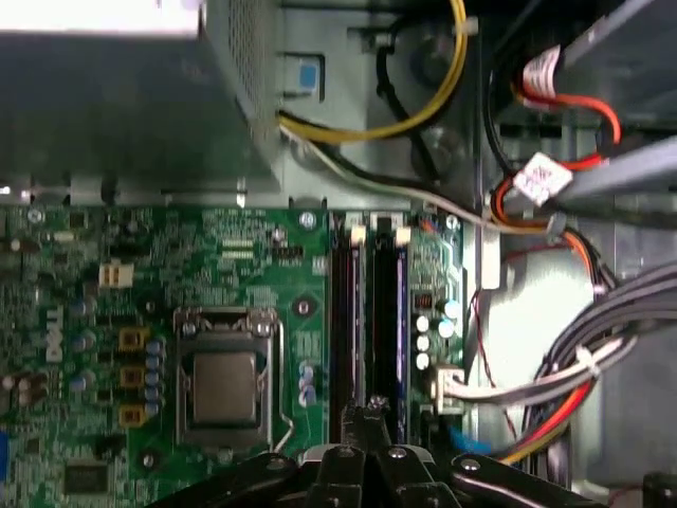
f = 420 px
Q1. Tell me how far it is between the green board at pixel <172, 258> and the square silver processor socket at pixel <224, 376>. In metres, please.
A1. 0.063 metres.

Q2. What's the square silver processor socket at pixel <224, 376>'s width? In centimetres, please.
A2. 3.0 centimetres.

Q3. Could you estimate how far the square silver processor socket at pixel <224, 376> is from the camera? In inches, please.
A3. 7.9 inches.

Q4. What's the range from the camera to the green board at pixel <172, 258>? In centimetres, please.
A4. 20.7 centimetres.

